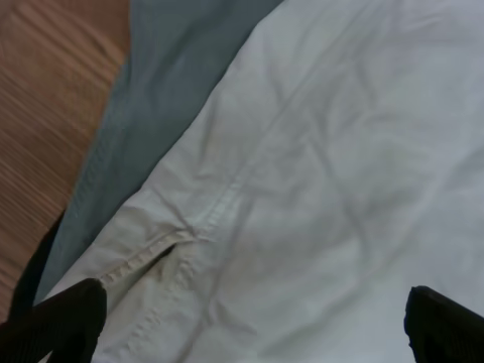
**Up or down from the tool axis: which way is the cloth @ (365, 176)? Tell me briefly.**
Go down.

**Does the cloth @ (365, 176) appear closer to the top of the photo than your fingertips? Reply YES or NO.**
YES.

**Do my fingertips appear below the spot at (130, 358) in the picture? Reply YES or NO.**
NO.

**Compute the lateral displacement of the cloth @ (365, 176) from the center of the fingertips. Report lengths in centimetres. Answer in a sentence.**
Relative to the jaws, the side-to-side position of the cloth @ (365, 176) is 7.4 centimetres right.

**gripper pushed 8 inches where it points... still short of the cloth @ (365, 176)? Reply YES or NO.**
NO.

